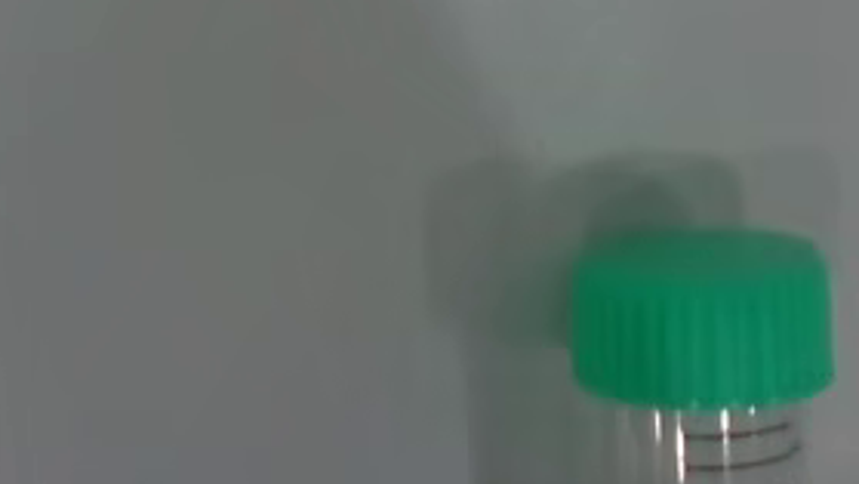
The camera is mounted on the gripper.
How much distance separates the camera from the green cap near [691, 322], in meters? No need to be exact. 0.14
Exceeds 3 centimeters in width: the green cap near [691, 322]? No.
